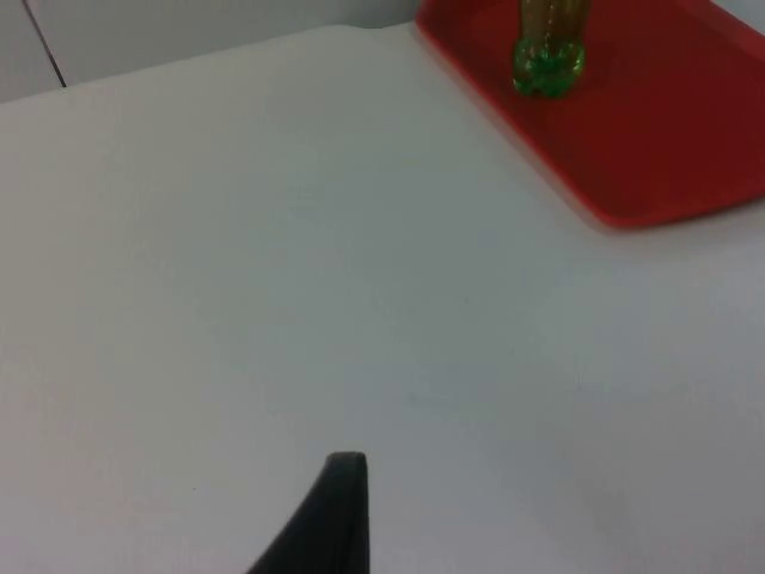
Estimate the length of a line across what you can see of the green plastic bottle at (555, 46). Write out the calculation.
Physical span ≈ 5.7 cm
Edges: (515, 44), (583, 49)
Span in the image = sqrt((583 - 515)^2 + (49 - 44)^2) = 68 px
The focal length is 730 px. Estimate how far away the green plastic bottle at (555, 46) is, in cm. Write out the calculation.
Distance = focal length * physical span / span in the image = 730 * 5.7 / 68 = 61.2 cm
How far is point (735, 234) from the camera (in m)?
0.530
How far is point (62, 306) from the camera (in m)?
0.524
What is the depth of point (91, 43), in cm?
68.0
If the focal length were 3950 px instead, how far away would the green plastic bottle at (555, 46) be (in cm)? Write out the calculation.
Distance = focal length * physical span / span in the image = 3950 * 5.7 / 68 = 331.1 cm
